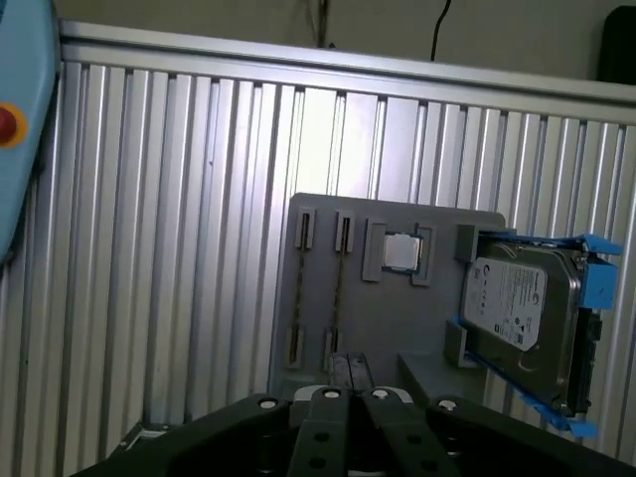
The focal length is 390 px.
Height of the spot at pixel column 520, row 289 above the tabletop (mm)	101
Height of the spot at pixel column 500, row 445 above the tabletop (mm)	289
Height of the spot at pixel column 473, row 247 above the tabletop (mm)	45
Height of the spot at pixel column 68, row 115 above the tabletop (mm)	0
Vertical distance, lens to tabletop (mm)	374
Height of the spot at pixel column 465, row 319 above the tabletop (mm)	25
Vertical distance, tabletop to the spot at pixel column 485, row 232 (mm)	39
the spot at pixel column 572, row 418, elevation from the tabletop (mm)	157
